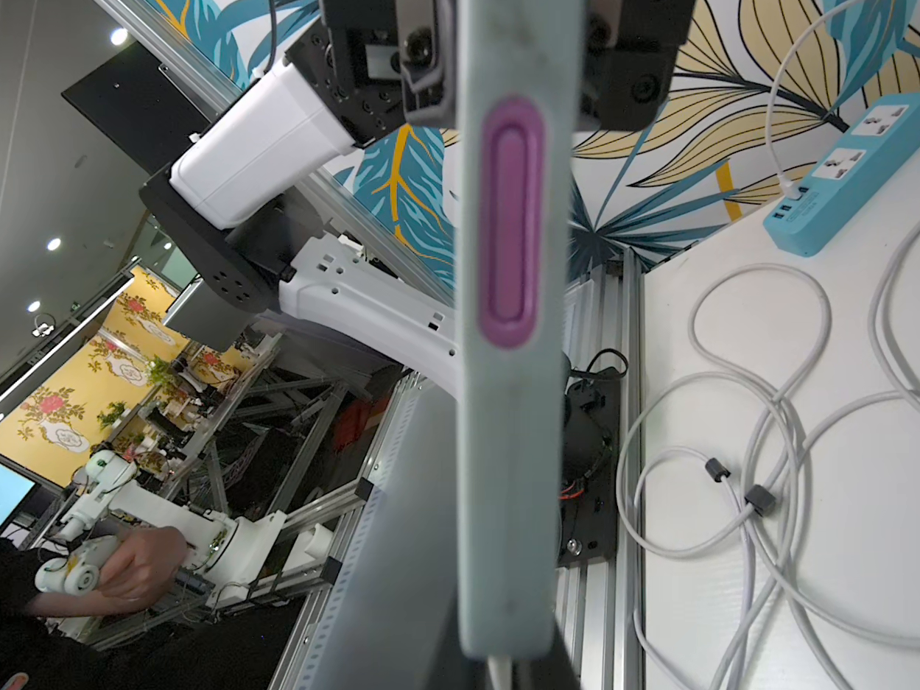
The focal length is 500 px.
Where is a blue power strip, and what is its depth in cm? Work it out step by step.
Position in the image: (899, 124)
Edge pixels: (831, 151), (874, 192)
Size in pixels = √((874 − 831)² + (192 − 151)²) = 59 px
Real size ≈ 5.2 cm
Depth = focal length × real size / size in pixels = 500 × 5.2 / 59 = 44.1 cm
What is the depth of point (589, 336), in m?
0.65
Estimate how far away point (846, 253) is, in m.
0.43
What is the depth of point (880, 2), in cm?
48.0
